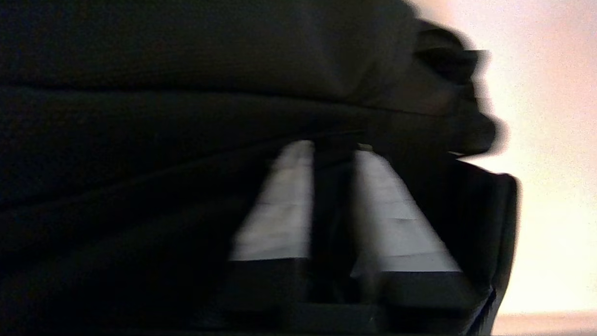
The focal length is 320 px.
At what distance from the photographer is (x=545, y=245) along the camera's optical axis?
278 mm

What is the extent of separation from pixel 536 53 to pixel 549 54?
0.053 ft

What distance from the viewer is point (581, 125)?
0.942 feet

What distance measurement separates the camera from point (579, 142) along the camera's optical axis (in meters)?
0.29

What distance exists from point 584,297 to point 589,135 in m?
0.15

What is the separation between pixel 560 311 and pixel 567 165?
0.14 m

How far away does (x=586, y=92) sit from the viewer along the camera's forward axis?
0.29 metres

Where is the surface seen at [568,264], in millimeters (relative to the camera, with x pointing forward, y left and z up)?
(290, -252, -90)

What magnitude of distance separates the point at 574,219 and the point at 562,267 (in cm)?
4.6

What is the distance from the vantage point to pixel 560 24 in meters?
0.27

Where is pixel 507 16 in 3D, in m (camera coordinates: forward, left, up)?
(0.253, -0.169, 0.123)

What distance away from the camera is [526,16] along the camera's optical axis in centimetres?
26.0

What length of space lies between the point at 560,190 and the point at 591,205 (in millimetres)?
47

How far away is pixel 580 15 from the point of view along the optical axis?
0.28 metres

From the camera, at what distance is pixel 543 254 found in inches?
10.96

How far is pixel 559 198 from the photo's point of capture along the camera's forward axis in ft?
0.92

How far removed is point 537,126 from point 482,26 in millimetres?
100

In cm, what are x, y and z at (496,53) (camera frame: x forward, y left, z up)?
(25.1, -15.9, 9.2)
